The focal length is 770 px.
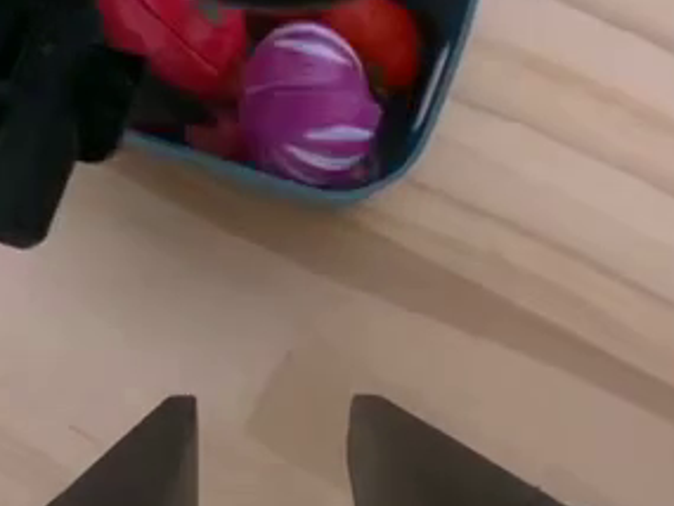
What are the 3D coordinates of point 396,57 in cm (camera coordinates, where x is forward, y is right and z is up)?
(28.6, 2.0, 7.0)

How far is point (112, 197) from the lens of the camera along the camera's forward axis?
304 mm

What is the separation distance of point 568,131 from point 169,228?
0.16m

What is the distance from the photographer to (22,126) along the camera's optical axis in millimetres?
158

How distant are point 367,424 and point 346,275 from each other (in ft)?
0.66

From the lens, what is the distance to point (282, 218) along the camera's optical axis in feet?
1.00

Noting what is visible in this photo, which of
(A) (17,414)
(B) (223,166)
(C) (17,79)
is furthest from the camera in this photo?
(A) (17,414)

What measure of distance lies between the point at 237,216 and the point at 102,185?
0.06 metres

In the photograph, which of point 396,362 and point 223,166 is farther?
point 396,362

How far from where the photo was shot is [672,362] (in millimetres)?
302

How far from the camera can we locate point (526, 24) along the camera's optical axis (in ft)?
1.06

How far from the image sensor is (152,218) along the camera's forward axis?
0.30 metres

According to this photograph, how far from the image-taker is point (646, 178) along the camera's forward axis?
12.37 inches

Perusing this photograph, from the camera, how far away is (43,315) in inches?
11.57

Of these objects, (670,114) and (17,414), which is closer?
(17,414)

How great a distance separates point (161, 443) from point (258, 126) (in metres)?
0.19

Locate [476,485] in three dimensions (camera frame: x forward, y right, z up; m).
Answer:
(0.078, 0.014, -0.023)

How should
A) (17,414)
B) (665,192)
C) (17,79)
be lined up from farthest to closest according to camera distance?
(665,192) > (17,414) > (17,79)

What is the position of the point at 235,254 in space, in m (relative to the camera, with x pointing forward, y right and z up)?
(0.302, -0.041, -0.001)

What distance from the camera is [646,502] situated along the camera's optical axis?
29.2 centimetres

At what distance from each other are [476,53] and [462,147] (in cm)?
3.9

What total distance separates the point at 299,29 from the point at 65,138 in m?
0.12
